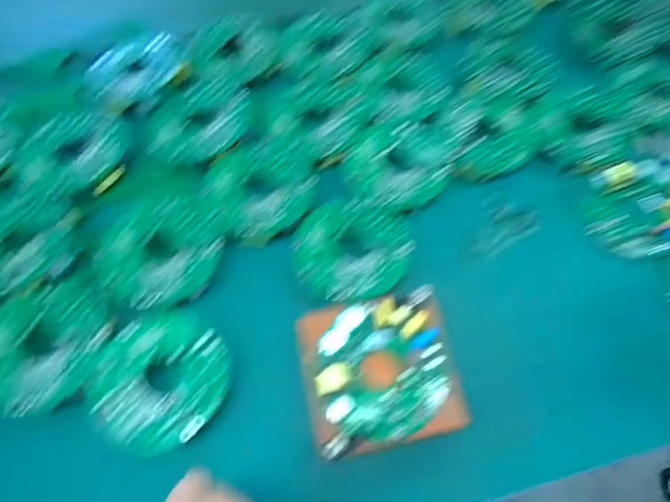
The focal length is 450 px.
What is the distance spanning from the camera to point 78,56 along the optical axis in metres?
0.33

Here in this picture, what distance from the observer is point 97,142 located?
288 millimetres

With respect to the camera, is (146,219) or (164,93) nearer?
(146,219)

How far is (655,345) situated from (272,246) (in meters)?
0.23

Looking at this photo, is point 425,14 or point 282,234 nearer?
point 282,234

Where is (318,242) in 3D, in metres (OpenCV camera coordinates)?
(-0.010, -0.005, 0.263)

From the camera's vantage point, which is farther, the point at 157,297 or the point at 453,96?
the point at 453,96

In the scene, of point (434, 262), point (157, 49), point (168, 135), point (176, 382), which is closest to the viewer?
point (176, 382)

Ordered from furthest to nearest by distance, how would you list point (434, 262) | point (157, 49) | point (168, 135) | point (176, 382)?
point (157, 49), point (168, 135), point (434, 262), point (176, 382)

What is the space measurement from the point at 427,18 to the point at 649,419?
1.016 feet

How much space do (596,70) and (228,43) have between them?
27.1 centimetres

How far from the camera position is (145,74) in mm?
314

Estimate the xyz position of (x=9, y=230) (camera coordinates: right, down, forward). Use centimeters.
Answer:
(-18.8, -1.2, 26.4)

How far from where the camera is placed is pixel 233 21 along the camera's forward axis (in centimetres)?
33.5

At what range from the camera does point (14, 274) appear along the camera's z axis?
0.25 m

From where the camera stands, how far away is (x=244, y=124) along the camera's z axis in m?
0.29

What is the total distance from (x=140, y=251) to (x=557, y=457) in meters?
0.26

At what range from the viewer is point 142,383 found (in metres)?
0.23

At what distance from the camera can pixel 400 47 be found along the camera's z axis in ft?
1.08

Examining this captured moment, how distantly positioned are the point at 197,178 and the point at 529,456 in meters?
0.25

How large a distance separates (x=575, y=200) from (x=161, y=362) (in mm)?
264

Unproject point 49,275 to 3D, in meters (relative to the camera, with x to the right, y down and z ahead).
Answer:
(-0.158, 0.013, 0.253)

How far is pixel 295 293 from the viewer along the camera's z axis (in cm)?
25.1
